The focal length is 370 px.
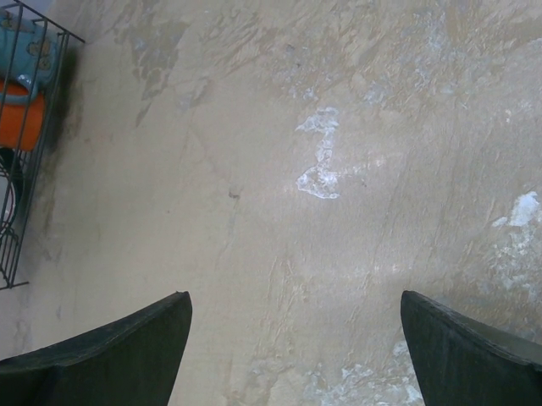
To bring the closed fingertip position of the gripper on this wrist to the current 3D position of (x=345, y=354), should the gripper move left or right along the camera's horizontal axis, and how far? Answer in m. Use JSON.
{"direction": "right", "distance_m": 0.033}

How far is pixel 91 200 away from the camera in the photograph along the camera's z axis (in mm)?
454

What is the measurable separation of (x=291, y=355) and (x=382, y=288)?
7.6cm

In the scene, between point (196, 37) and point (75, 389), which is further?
point (196, 37)

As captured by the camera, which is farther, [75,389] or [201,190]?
[201,190]

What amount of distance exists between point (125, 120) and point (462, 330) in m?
0.406

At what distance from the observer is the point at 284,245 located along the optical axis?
24.1 cm

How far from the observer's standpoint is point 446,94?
0.591 ft

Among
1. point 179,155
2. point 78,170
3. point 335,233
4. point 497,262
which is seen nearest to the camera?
point 497,262

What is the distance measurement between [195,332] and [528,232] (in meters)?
0.240

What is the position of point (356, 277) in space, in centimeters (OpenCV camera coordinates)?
(4.8, 4.1, 20.2)

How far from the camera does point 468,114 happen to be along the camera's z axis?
0.172 meters

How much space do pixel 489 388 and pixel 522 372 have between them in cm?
1.5

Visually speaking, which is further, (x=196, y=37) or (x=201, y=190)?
(x=196, y=37)

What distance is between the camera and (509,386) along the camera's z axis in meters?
0.067

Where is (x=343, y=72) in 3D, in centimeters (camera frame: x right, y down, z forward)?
(4.5, -8.1, 22.5)

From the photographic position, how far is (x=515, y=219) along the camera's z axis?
15.2 cm

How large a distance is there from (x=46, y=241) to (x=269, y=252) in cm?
43.2

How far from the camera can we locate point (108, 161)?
433 millimetres

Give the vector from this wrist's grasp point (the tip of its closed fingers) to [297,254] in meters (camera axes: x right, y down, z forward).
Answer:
(0.008, -0.005, 0.087)

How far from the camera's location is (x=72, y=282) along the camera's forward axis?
464 millimetres

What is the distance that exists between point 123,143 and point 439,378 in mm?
394

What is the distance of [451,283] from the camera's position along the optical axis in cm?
16.7

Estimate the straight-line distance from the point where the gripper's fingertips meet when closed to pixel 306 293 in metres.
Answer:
0.082

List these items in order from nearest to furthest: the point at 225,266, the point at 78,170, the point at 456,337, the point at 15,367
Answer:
1. the point at 15,367
2. the point at 456,337
3. the point at 225,266
4. the point at 78,170

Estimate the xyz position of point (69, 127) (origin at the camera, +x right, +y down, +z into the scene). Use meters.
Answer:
(-0.280, -0.105, 0.531)

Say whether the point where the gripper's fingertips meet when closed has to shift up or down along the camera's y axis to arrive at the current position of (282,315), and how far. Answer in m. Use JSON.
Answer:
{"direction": "down", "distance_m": 0.034}
